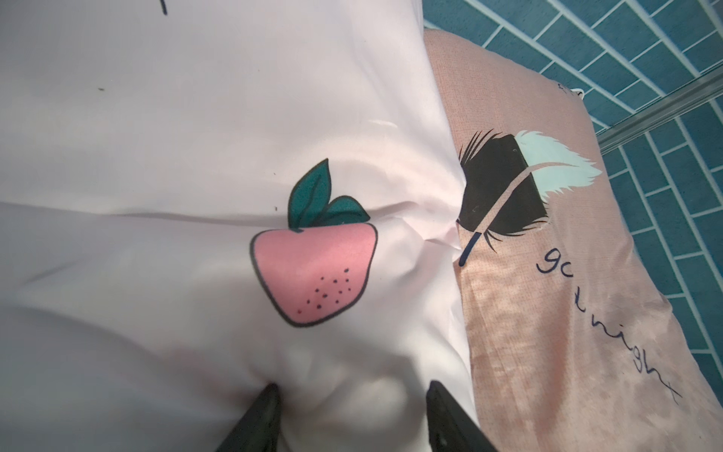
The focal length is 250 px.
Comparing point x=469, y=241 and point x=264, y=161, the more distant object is point x=469, y=241.
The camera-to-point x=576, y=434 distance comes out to 6 in.
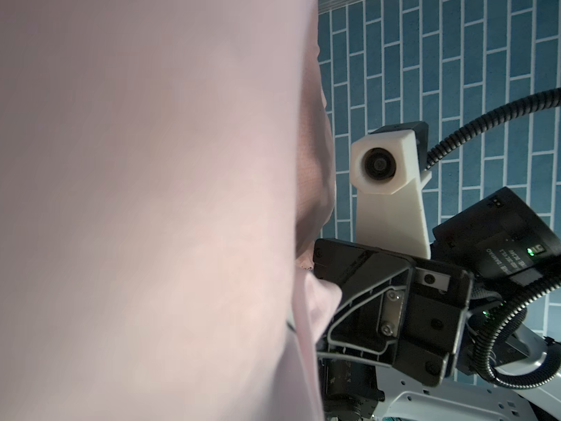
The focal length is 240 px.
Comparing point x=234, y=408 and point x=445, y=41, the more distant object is point x=445, y=41.
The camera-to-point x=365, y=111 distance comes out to 25 in.
